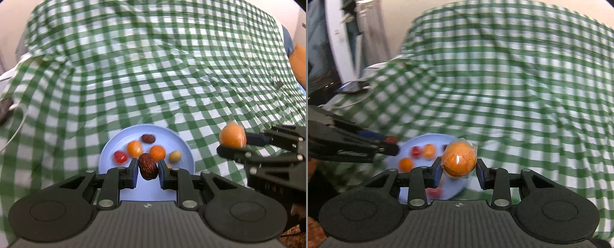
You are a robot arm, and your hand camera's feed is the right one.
<question>At what distance from the camera does the wrapped orange fruit seen at (459, 161) appear? (in cm) No need to be exact. Tell me briefly.</question>
<answer>Somewhere near 13 cm.</answer>
<question>Does a 1 cm opening suffice to grasp the wrapped orange fruit seen at (459, 161) across its width? Answer yes or no.</question>
<answer>no</answer>
